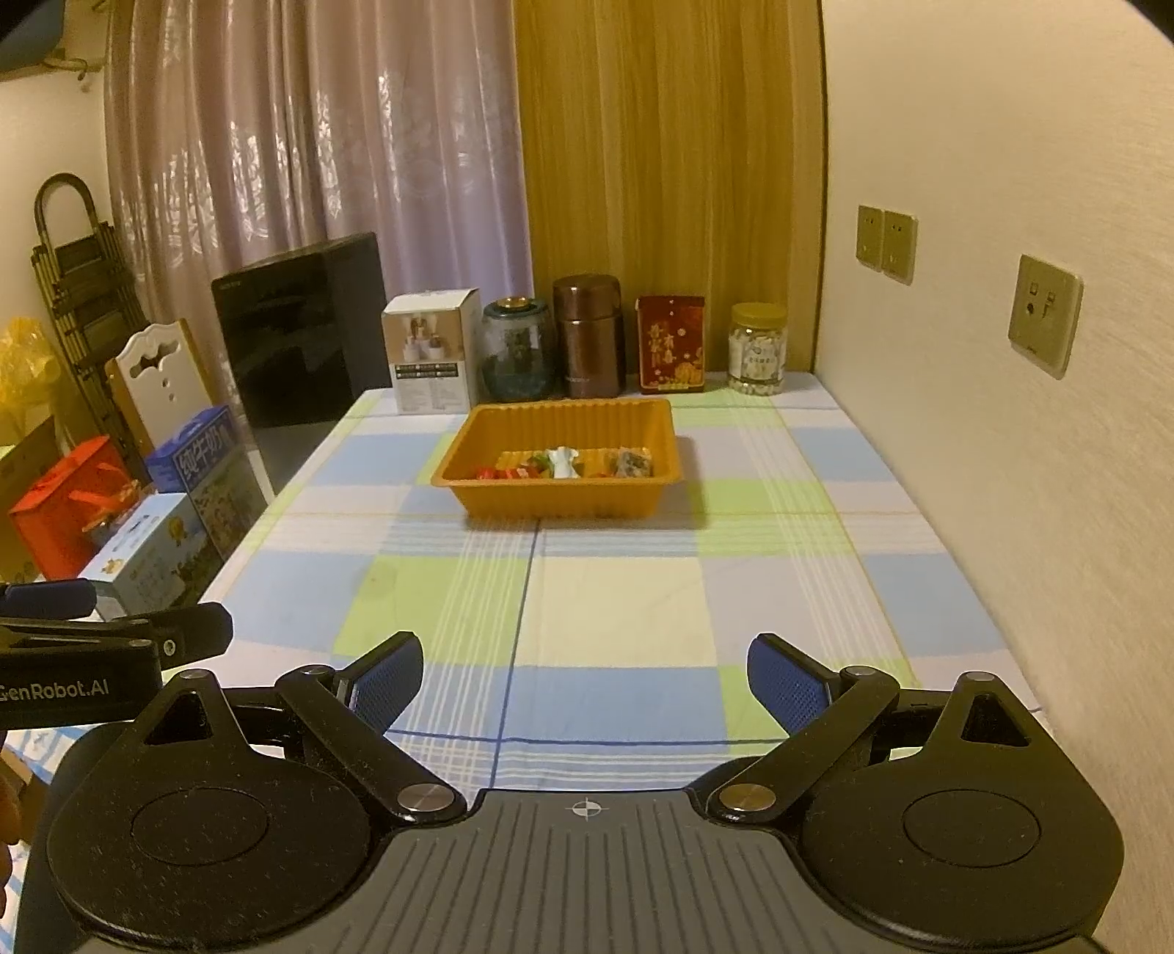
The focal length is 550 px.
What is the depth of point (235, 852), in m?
0.040
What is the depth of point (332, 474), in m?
0.738
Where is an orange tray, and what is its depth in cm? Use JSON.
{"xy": [495, 432], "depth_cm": 75.7}
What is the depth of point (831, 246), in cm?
78.8
